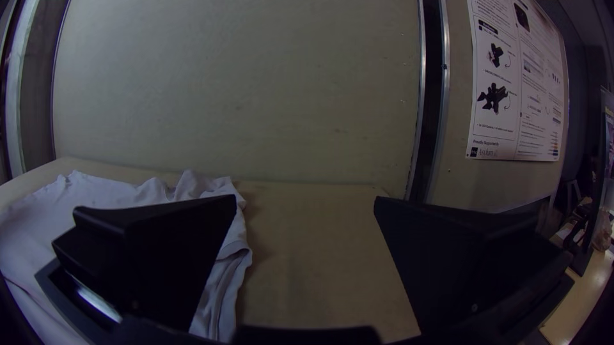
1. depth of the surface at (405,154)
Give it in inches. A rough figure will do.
23 in
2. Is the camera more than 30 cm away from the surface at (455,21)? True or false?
true
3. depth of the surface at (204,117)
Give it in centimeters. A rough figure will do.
54 cm
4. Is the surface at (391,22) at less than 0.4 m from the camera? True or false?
false
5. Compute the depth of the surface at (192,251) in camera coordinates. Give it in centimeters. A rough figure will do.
7 cm
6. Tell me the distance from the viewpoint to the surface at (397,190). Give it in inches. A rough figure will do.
24 in
